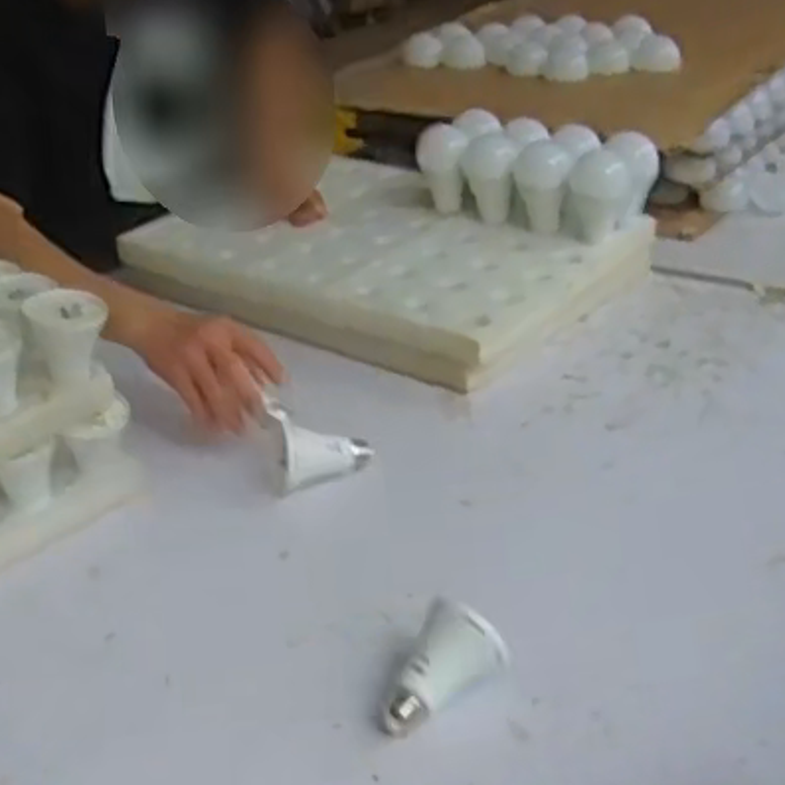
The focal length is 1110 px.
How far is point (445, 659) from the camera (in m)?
0.720
